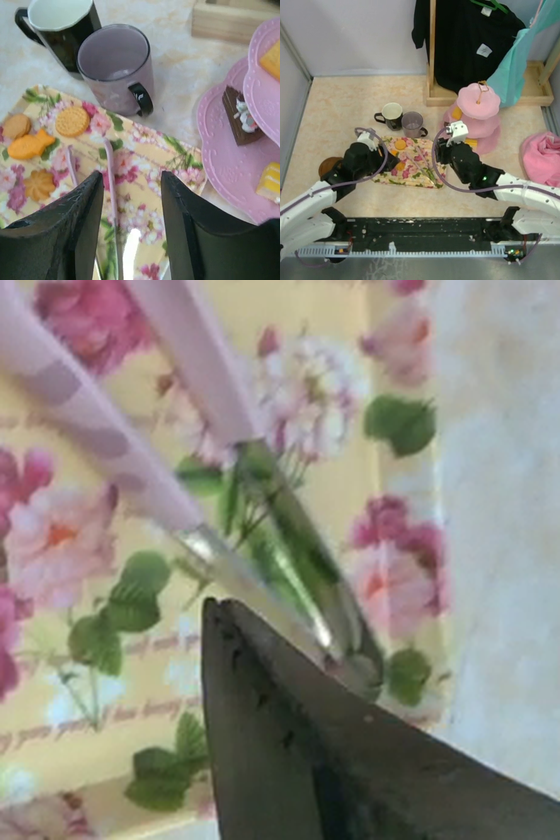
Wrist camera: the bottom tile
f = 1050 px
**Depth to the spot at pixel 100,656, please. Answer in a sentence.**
Along the camera's viewing axis, the spot at pixel 100,656 is 0.264 m out.

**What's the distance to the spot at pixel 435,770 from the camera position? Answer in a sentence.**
The depth of the spot at pixel 435,770 is 0.093 m.

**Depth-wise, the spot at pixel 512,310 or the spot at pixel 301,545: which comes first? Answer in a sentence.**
Between the spot at pixel 512,310 and the spot at pixel 301,545, the one that comes first in depth is the spot at pixel 301,545.

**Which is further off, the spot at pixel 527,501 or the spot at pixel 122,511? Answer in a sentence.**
Of the spot at pixel 527,501 and the spot at pixel 122,511, the more remote from the camera is the spot at pixel 527,501.

